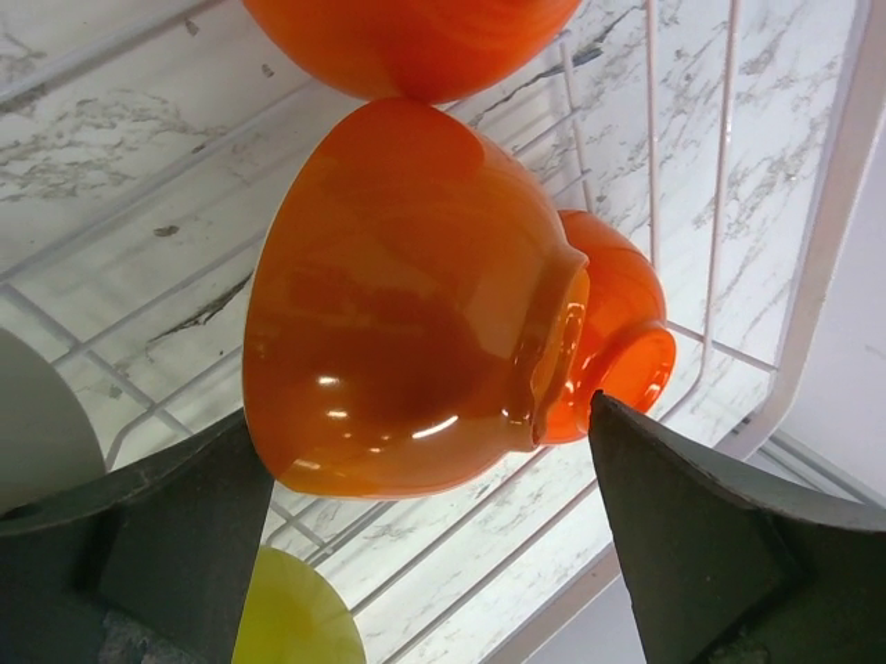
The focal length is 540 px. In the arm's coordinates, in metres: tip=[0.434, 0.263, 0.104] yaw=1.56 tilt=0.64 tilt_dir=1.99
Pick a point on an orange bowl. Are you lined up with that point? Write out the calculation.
Orange bowl: at (435, 51)
Spot straight below the gripper: (305, 279)
Error right in the picture ≈ 0.018 m
Error up in the picture ≈ 0.084 m
Picture right, in the arm's axes = (cos(yaw), sin(yaw)) = (cos(1.56), sin(1.56)) = (0.011, 1.000)
Picture up, in the arm's axes = (-sin(yaw), cos(yaw)) = (-1.000, 0.011)
Move = error right × picture right + error up × picture up = 0.018 × (0.011, 1.000) + 0.084 × (-1.000, 0.011) = (-0.084, 0.019) m
New position = tip + move = (0.434, 0.263) + (-0.084, 0.019) = (0.350, 0.282) m
Distance to move = √((-0.084)² + 0.019²) = 0.086 m
Lined up (within 0.02 m)? 0.086 ≥ 0.02, so no
